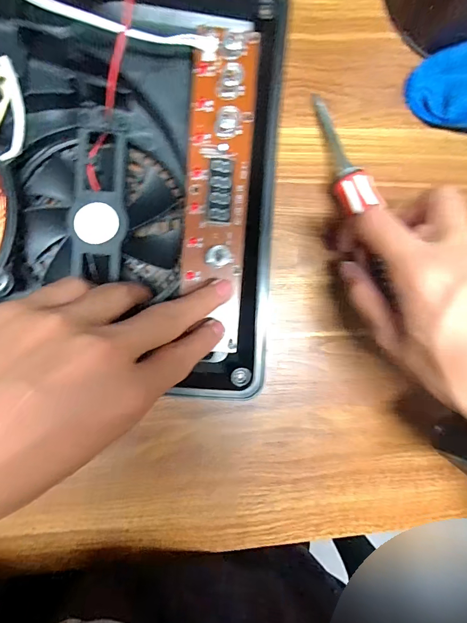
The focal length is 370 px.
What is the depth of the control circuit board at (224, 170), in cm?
24.1
